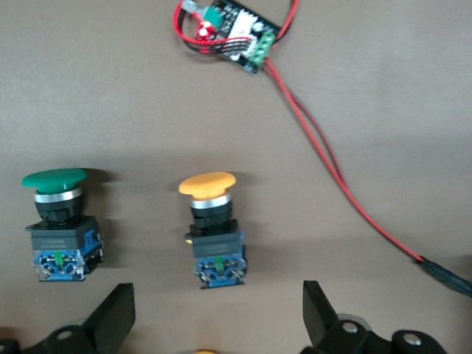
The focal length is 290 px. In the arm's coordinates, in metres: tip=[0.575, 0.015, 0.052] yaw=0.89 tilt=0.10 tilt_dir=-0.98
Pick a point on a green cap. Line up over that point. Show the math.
Green cap: at (51, 181)
Where the gripper would land: (224, 260)
Error right in the picture ≈ -0.114 m
Error up in the picture ≈ 0.058 m
Picture right, in the arm's axes = (cos(yaw), sin(yaw)) = (cos(0.89), sin(0.89)) = (0.629, 0.777)
Picture up, in the arm's axes = (-sin(yaw), cos(yaw)) = (-0.777, 0.629)
Move = error right × picture right + error up × picture up = -0.114 × (0.629, 0.777) + 0.058 × (-0.777, 0.629) = (-0.117, -0.052) m
New position = tip + move = (0.575, 0.015) + (-0.117, -0.052) = (0.458, -0.037) m
Distance to move = √((-0.117)² + (-0.052)²) = 0.128 m
Lined up already (within 0.02 m)? 0.128 ≥ 0.02, so no
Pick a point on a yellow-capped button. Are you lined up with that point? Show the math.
Yellow-capped button: at (207, 186)
Where the gripper would land: (224, 260)
Error right in the picture ≈ -0.010 m
Error up in the picture ≈ 0.054 m
Picture right, in the arm's axes = (cos(yaw), sin(yaw)) = (cos(0.89), sin(0.89)) = (0.629, 0.777)
Picture up, in the arm's axes = (-sin(yaw), cos(yaw)) = (-0.777, 0.629)
Move = error right × picture right + error up × picture up = -0.010 × (0.629, 0.777) + 0.054 × (-0.777, 0.629) = (-0.048, 0.026) m
New position = tip + move = (0.575, 0.015) + (-0.048, 0.026) = (0.527, 0.041) m
Distance to move = √((-0.048)² + 0.026²) = 0.055 m
Lined up (within 0.02 m)? 0.055 ≥ 0.02, so no
